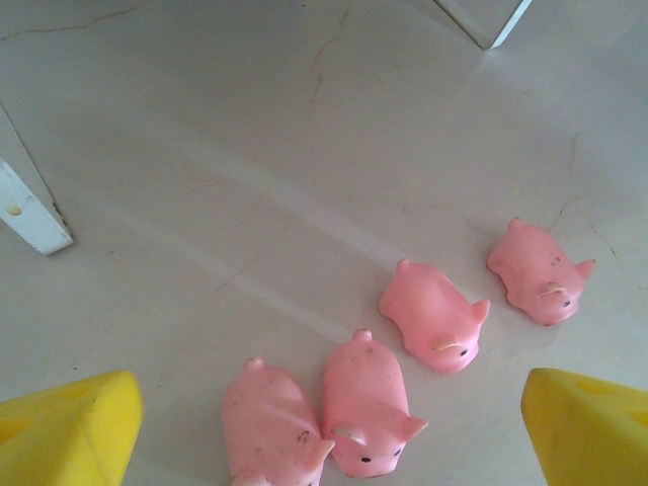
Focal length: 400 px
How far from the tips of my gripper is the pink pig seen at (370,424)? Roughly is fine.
2 inches.
